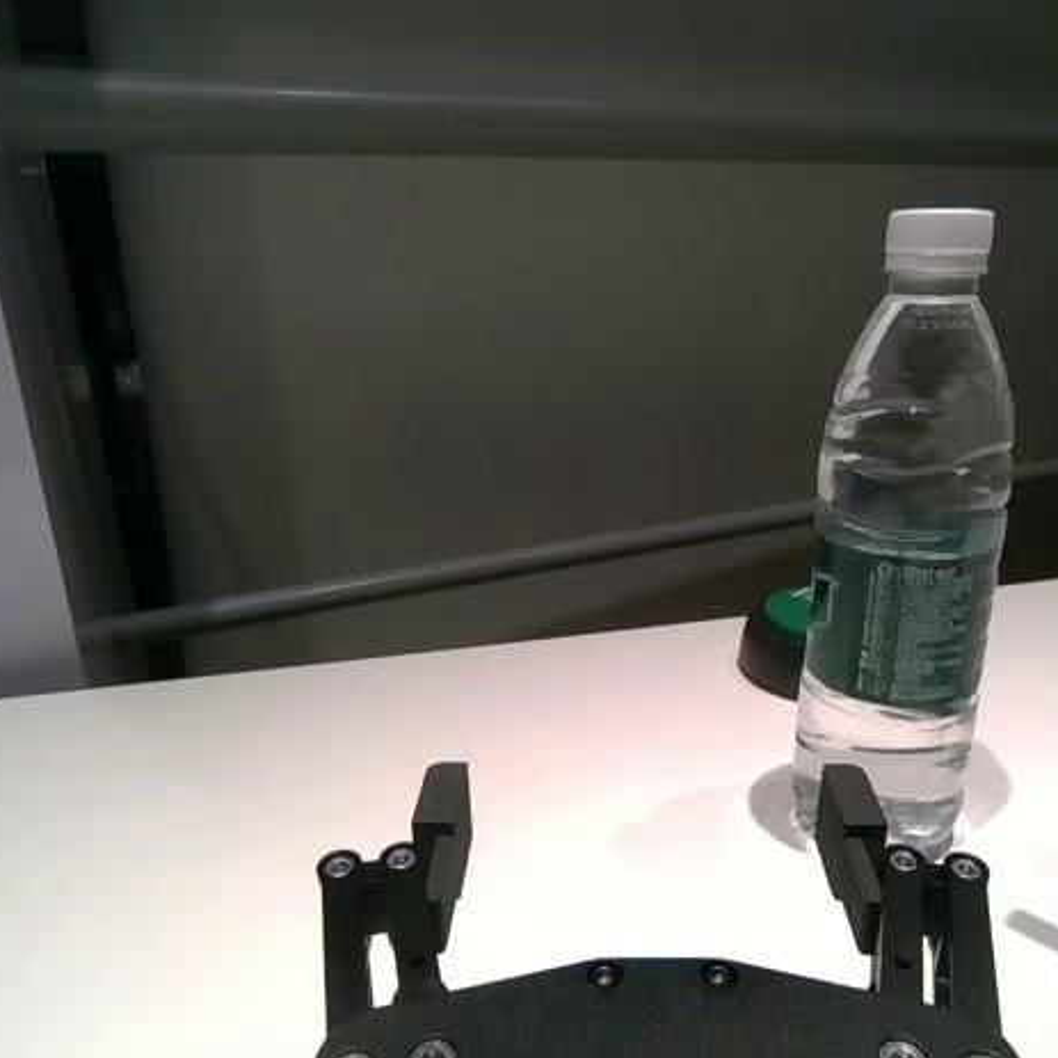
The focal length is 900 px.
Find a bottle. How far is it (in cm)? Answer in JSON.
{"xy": [917, 433], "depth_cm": 27.3}
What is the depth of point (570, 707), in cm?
43.1
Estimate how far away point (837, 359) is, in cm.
105.2
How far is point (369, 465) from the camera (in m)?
0.864
